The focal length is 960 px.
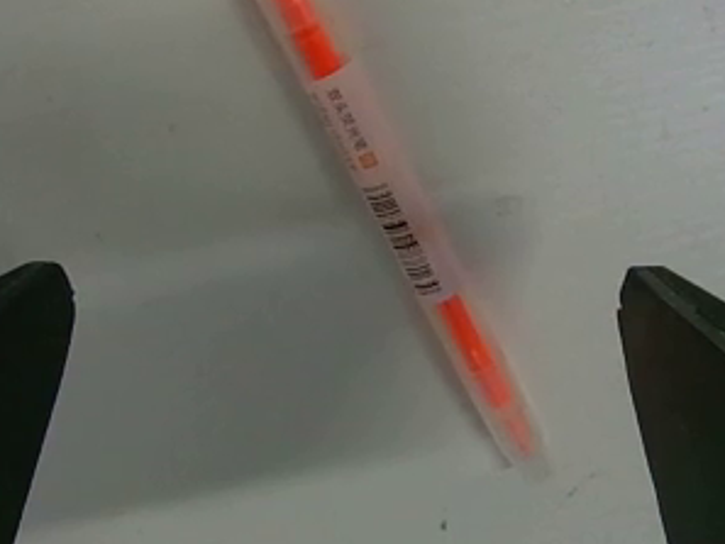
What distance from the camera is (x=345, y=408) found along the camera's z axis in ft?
0.641

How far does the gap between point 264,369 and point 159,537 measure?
0.154 feet

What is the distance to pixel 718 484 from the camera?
11.0 centimetres

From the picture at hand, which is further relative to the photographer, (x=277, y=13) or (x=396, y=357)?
(x=396, y=357)

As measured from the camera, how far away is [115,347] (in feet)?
0.597

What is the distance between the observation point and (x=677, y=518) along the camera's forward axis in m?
0.126

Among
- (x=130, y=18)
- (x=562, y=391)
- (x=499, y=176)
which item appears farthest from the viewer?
(x=562, y=391)

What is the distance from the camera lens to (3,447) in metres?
0.128

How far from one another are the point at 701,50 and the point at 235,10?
84 millimetres

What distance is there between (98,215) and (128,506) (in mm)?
66

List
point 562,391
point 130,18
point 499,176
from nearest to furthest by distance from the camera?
point 130,18 < point 499,176 < point 562,391

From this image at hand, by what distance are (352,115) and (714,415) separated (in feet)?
0.264

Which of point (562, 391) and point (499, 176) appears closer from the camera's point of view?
point (499, 176)

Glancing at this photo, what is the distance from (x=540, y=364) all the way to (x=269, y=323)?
5.6 cm

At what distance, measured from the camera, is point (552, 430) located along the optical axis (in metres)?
0.205

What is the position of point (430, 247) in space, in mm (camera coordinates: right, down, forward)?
(13, -5, 177)

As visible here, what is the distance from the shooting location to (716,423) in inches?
4.31

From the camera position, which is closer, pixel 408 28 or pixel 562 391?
pixel 408 28

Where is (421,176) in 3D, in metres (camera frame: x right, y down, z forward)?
(0.011, -0.018, 0.173)

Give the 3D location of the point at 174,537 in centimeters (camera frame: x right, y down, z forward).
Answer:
(-3.9, 5.6, 20.7)

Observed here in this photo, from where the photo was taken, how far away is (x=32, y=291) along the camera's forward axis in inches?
5.40

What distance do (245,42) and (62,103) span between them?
32 mm

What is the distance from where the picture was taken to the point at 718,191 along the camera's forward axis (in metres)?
0.182
